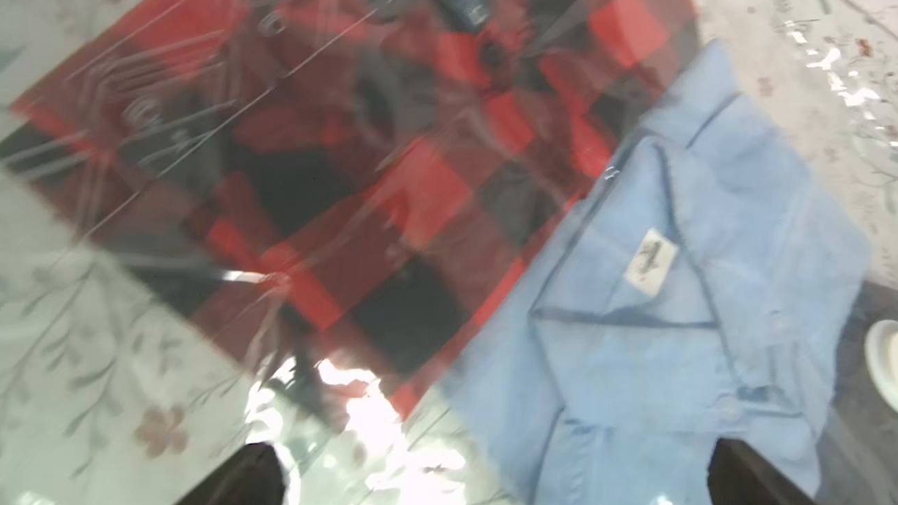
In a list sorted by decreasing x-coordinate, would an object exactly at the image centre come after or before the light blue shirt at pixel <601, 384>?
After.
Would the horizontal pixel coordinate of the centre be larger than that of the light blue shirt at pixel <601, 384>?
No.
